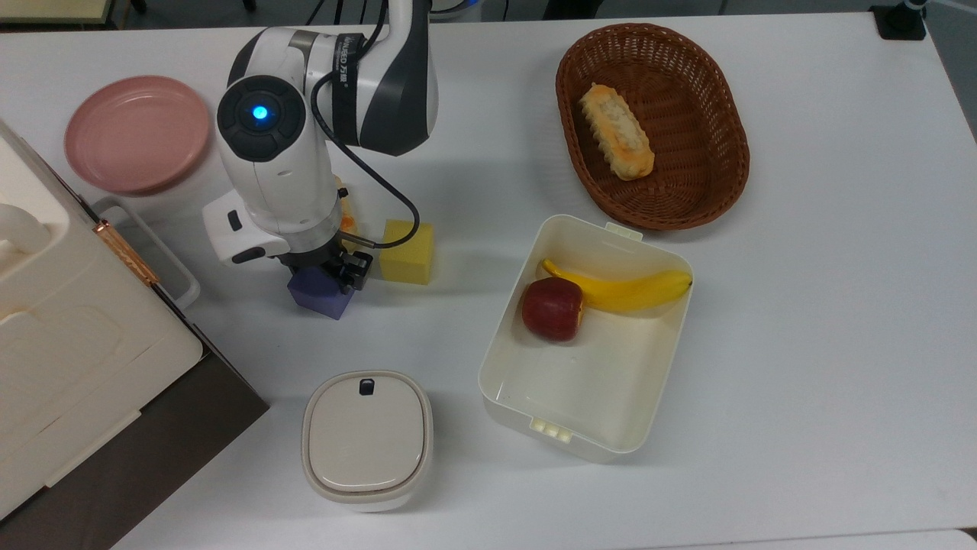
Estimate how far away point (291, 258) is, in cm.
71.2
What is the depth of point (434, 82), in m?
0.62
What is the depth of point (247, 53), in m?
0.60
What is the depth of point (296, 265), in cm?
72.6
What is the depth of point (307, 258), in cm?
70.8
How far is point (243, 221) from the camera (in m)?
0.65
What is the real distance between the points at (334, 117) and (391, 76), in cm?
6.3
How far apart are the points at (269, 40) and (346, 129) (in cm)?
9.9
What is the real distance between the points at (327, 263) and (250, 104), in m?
0.27
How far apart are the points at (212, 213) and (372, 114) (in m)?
0.19
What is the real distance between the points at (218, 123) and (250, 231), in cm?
13.7
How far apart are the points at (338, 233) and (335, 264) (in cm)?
4.8
